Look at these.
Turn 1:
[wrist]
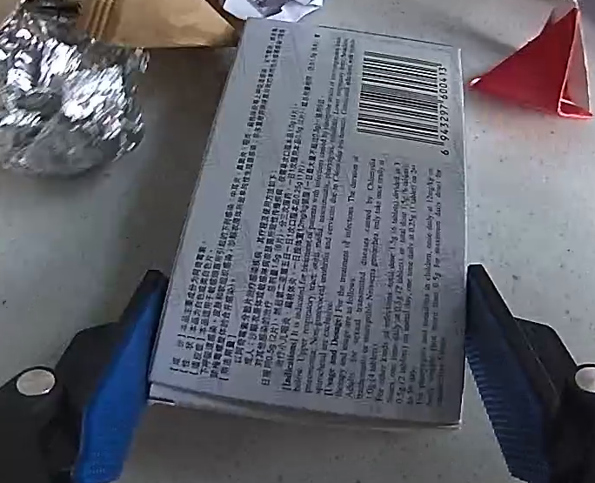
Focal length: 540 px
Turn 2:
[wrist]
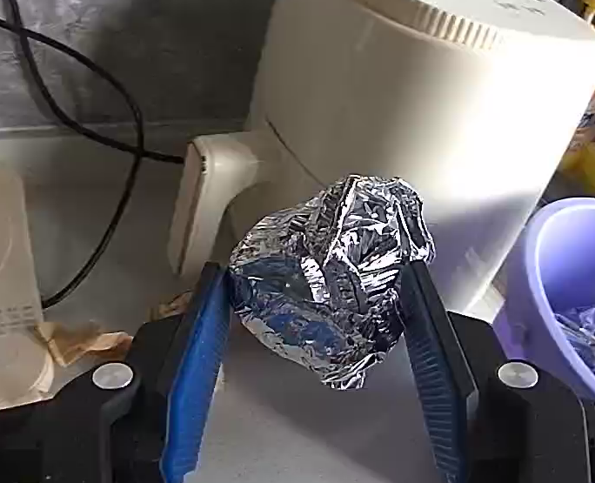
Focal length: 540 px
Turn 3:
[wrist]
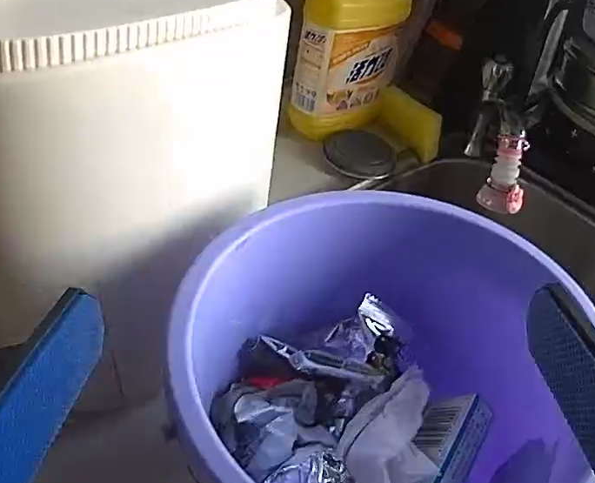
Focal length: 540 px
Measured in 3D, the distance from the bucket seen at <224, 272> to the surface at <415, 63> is 56.2 cm.
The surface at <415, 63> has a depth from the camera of 69.3 cm.
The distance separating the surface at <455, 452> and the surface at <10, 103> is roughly 25.1 cm.
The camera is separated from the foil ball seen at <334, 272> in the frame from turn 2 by 12.1 cm.
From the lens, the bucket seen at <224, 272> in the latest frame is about 23.1 cm away.
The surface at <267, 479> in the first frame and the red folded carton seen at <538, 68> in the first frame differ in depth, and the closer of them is the surface at <267, 479> in the first frame.
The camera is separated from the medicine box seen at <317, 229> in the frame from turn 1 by 11.7 cm.
